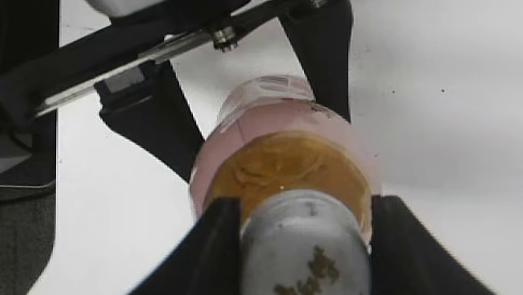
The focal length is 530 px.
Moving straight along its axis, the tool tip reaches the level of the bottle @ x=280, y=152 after 0.9 inches.
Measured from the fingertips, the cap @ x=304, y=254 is 0.7 inches away.
